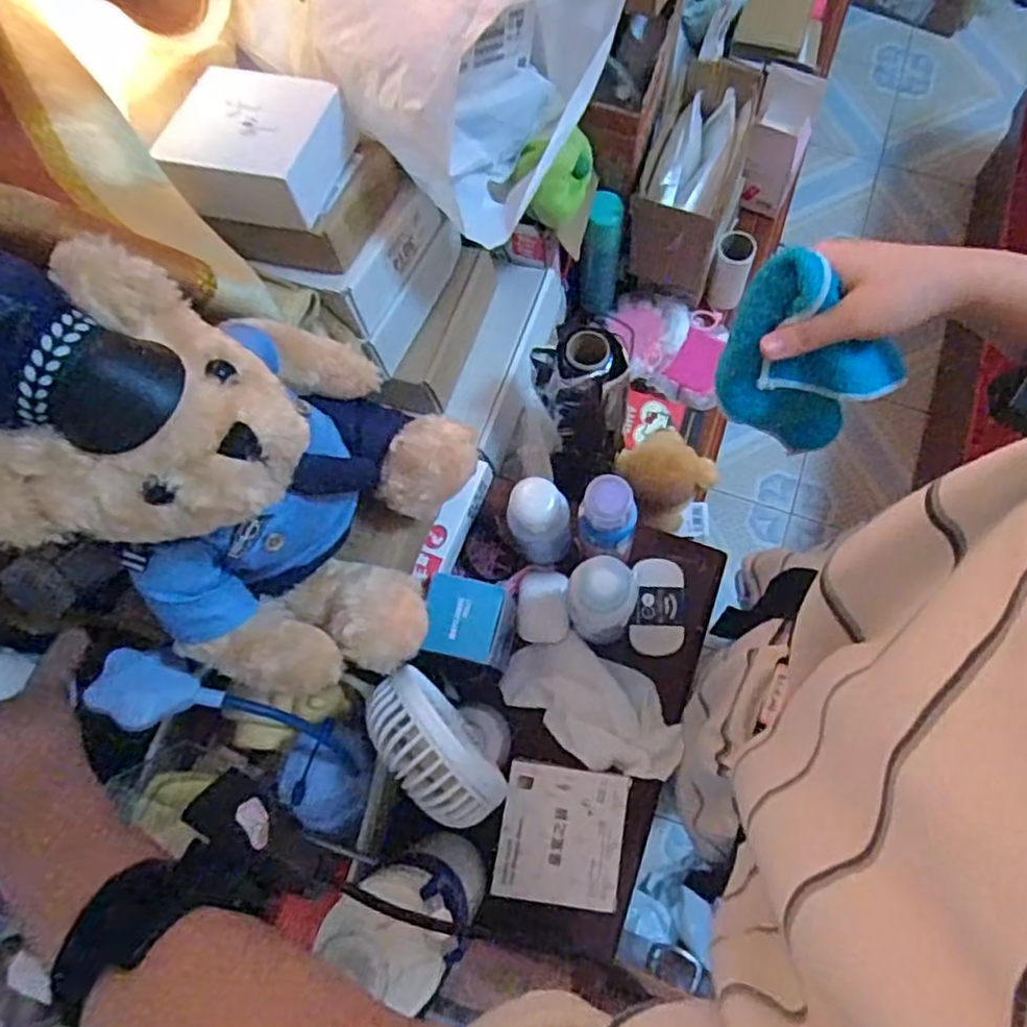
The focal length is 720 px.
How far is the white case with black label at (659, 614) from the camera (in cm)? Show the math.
Opposite edges: (656, 557), (655, 658)
Real size ≈ 8.6 cm
Size in the image = √((656 − 655)² + (658 − 557)²) = 101 px
Distance = focal length × real size / size in the image = 720 × 8.6 / 101 = 61.3 cm
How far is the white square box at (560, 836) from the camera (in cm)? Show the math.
Opposite edges: (571, 769), (551, 907)
Real size ≈ 10.4 cm
Size in the image = √((571 − 551)² + (907 − 769)²) = 139 px
Distance = focal length × real size / size in the image = 720 × 10.4 / 139 = 53.9 cm
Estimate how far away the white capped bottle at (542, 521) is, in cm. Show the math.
Opposite edges: (538, 477), (538, 566)
Real size ≈ 7.3 cm
Size in the image = 566 − 477 = 89 px
Distance = focal length × real size / size in the image = 720 × 7.3 / 89 = 59.1 cm
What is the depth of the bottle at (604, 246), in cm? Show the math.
Opposite edges: (610, 191), (591, 318)
Real size ≈ 14.5 cm
Size in the image = √((610 − 591)² + (318 − 191)²) = 128 px
Distance = focal length × real size / size in the image = 720 × 14.5 / 128 = 81.6 cm
